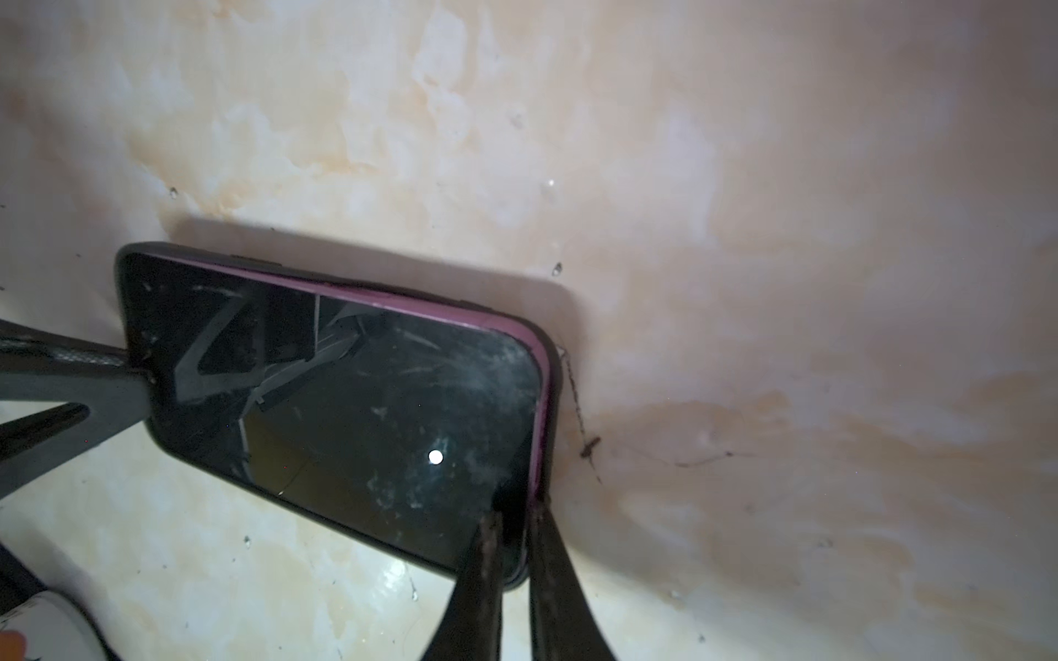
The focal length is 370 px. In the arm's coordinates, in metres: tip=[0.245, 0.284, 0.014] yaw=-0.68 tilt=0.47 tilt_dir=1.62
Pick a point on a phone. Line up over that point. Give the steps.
Phone: pixel (343, 401)
Where the gripper would land: (508, 525)
Error right in the picture ≈ -0.048 m
Error up in the picture ≈ 0.026 m
Picture right, in the arm's axes = (cos(yaw), sin(yaw)) = (cos(-0.68), sin(-0.68)) = (0.778, -0.629)
Picture up, in the arm's axes = (-sin(yaw), cos(yaw)) = (0.629, 0.778)
Move = error right · picture right + error up · picture up = -0.048 · (0.778, -0.629) + 0.026 · (0.629, 0.778) = (-0.021, 0.050) m
Goal = tip + move = (0.245, 0.284) + (-0.021, 0.050) = (0.224, 0.334) m
Distance to move = √((-0.021)² + 0.050²) = 0.054 m
Lined up to begin with (within 0.02 m)? 0.054 ≥ 0.02, so no
